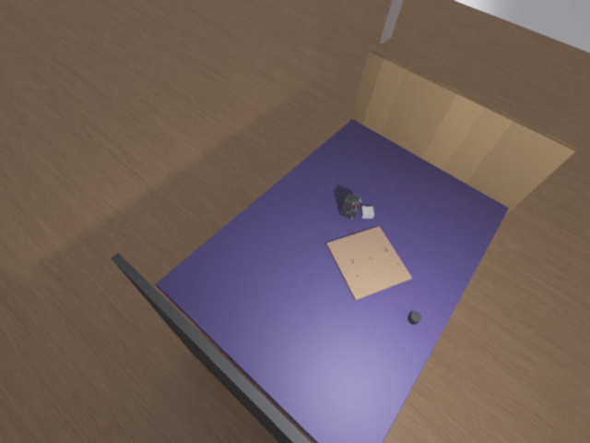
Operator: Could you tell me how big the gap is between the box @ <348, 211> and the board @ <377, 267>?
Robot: Approx. 5.6 cm
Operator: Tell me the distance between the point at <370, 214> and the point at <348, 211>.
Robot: Approx. 8.3 cm
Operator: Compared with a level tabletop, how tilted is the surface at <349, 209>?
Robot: Approx. 90°
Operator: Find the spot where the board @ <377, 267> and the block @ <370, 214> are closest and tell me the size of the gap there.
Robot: Approx. 4.2 cm
